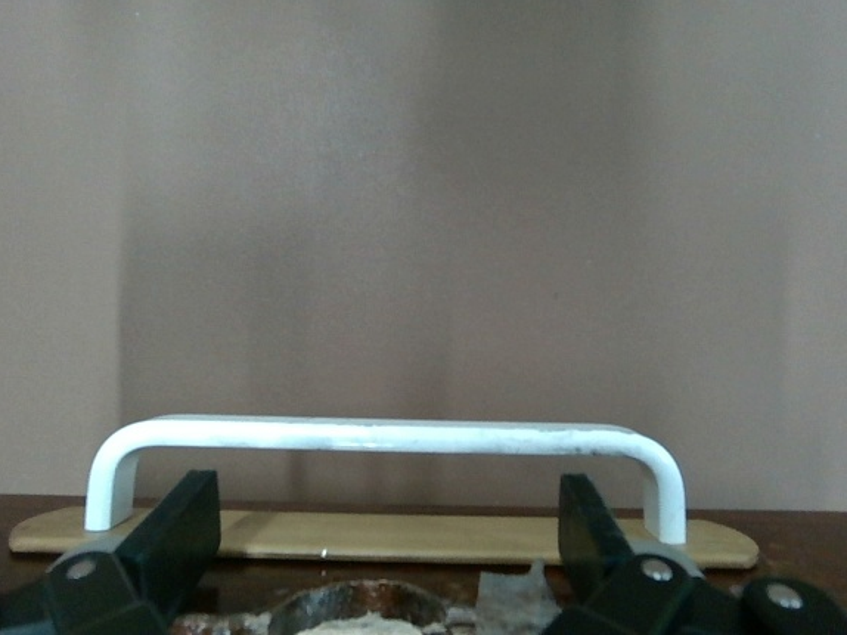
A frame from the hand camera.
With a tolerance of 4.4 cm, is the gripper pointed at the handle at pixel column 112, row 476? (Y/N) N
